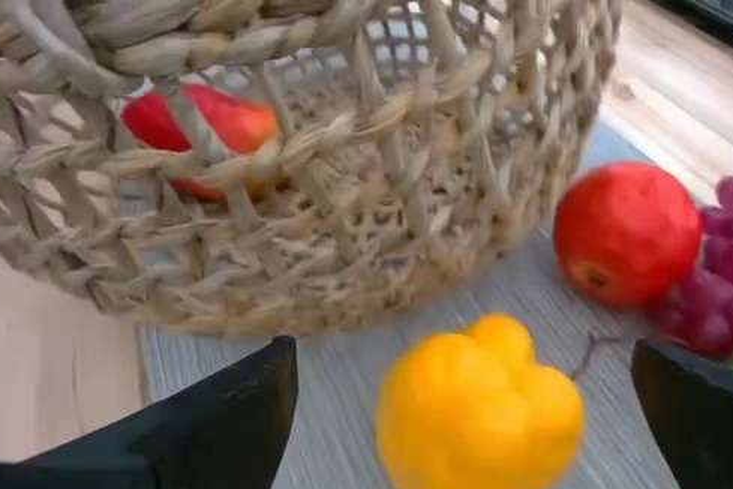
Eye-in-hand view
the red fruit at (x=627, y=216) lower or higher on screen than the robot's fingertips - Higher.
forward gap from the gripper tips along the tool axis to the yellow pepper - 1.4 inches.
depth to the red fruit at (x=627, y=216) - 9.0 inches.
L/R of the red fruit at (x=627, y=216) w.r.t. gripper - Right.
